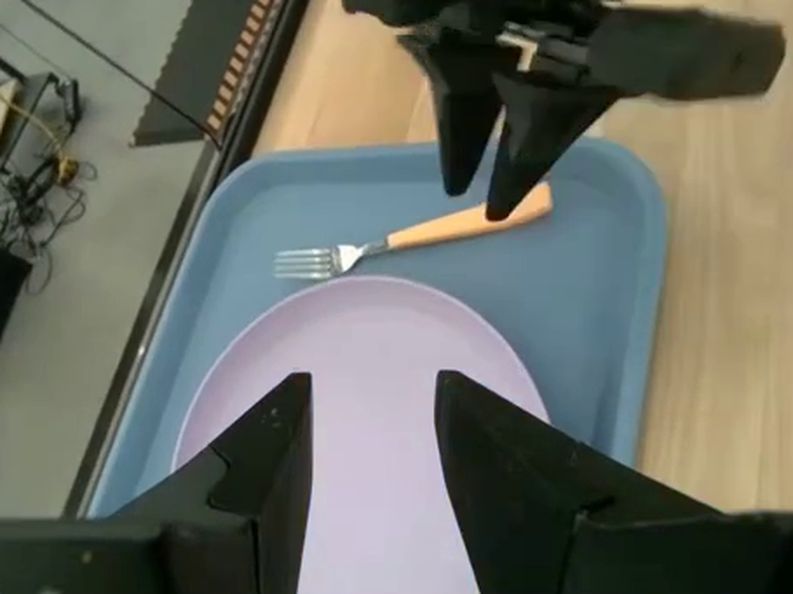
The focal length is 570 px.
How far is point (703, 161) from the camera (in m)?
0.33
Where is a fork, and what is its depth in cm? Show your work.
Location: (321, 263)
Edge pixels: (274, 272), (552, 200)
Apparent span = √((552 − 274)² + (272 − 200)²) = 287 px
Physical span ≈ 21.9 cm
Depth = focal length × physical span / apparent span = 570 × 21.9 / 287 = 43.5 cm
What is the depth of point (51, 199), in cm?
263.7
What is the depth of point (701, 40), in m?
0.17
